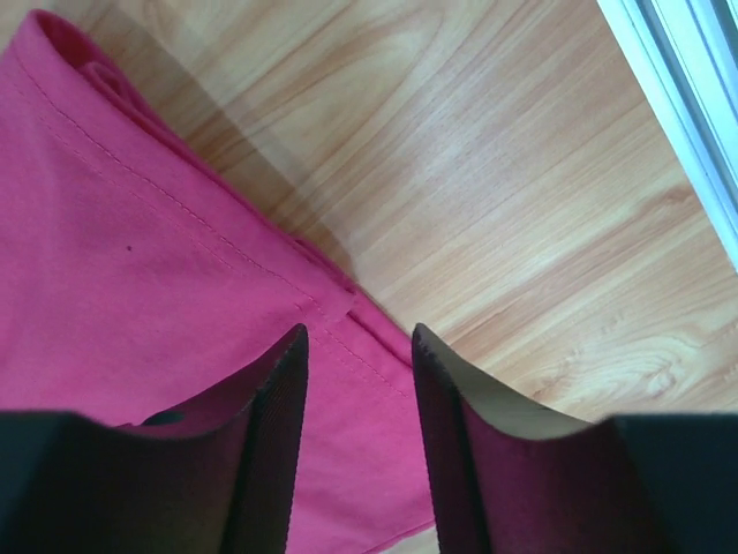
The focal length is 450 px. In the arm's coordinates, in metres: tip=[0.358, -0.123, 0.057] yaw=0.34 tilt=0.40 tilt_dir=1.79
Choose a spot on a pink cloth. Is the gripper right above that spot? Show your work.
Pink cloth: pixel (147, 283)
Where the gripper would land: (357, 292)
Error right in the image ≈ -0.076 m
Error up in the image ≈ 0.010 m
Image right, in the arm's axes = (cos(yaw), sin(yaw)) = (cos(0.34), sin(0.34)) = (0.943, 0.333)
Image up, in the arm's axes = (-sin(yaw), cos(yaw)) = (-0.333, 0.943)
Move = error right * image right + error up * image up = -0.076 * (0.943, 0.333) + 0.010 * (-0.333, 0.943) = (-0.075, -0.016) m
Goal = tip + move = (0.358, -0.123) + (-0.075, -0.016) = (0.283, -0.139) m
Length of the move = sqrt((-0.075)^2 + (-0.016)^2) = 0.077 m
Lined up (within 0.02 m)? 0.077 >= 0.02, so no
